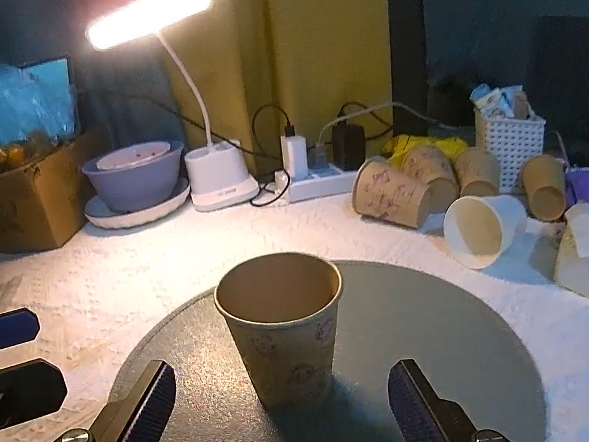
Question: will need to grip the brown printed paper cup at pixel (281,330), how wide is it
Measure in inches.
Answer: The physical width of the brown printed paper cup at pixel (281,330) comes out to 2.3 in.

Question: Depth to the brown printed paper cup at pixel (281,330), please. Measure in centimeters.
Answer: From where the picture was taken, the brown printed paper cup at pixel (281,330) is about 17.5 cm away.

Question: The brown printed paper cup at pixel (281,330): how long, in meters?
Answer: The estimate for the length of the brown printed paper cup at pixel (281,330) is 0.097 m.

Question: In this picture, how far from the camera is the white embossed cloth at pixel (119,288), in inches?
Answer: The white embossed cloth at pixel (119,288) is at a depth of 14.7 in.

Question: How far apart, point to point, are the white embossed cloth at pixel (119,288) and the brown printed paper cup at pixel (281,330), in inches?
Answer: The vector from the white embossed cloth at pixel (119,288) to the brown printed paper cup at pixel (281,330) has a length of 10.5 in.

